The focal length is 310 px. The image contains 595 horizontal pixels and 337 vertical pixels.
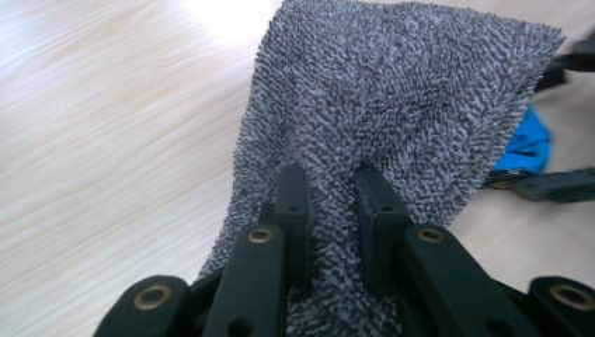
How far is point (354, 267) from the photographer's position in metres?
0.085

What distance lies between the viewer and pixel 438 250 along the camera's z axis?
65 mm

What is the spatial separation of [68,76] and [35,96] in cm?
2.7

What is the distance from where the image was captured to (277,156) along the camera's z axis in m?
0.107

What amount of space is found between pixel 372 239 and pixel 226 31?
0.779ft

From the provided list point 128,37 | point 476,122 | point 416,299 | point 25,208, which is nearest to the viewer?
point 416,299

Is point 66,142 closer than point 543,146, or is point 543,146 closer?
point 543,146

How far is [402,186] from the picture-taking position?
0.099 meters

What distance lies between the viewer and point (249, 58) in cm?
24.3

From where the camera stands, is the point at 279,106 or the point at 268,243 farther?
the point at 279,106

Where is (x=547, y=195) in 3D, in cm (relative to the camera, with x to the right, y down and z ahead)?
(14.0, 1.5, 17.0)

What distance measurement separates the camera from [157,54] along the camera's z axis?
0.247 meters

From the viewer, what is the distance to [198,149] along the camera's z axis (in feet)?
0.697

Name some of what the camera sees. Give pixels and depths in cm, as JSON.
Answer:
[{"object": "blue toy car", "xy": [528, 143], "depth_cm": 18.5}, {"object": "grey cloth", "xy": [393, 106], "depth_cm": 9.9}]

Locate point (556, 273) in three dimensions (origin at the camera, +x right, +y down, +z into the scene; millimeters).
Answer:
(150, 61, 175)

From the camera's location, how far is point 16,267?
0.182 metres

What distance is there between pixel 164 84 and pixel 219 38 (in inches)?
2.37

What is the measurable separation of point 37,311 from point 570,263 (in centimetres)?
31.0
